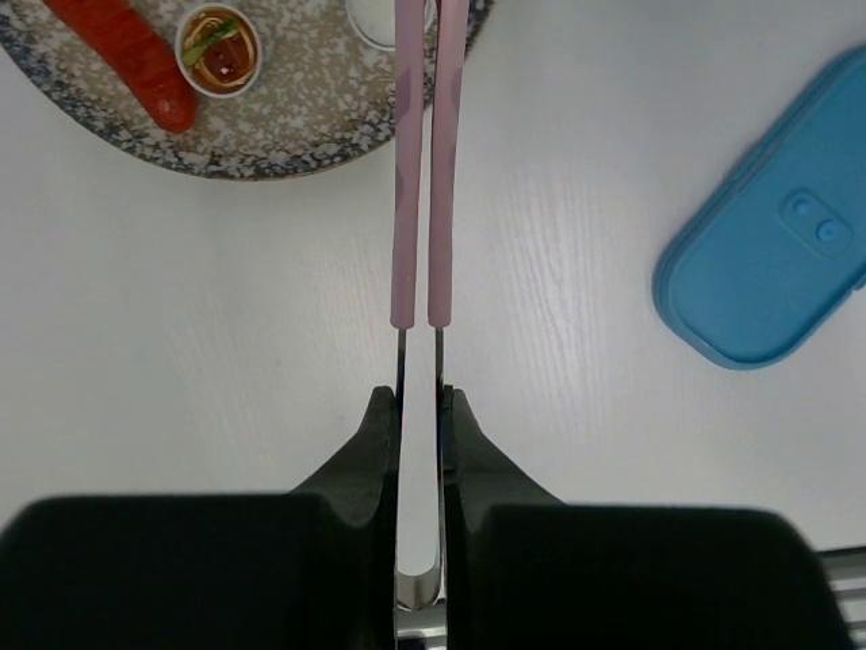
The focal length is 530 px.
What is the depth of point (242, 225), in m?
0.308
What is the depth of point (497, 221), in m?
0.305
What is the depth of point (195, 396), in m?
0.340
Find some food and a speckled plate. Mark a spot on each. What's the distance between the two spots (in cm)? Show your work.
Food: pixel (110, 26), depth ≈ 24.9 cm
Speckled plate: pixel (317, 111), depth ≈ 28.2 cm
Offset in the image plane ≈ 9.6 cm
Depth offset = 28.2 - 24.9 = 3.3 cm
Distance = sqrt(offset in the image plane^2 + depth offset^2) = sqrt(9.6^2 + 3.3^2) = 10.2 cm
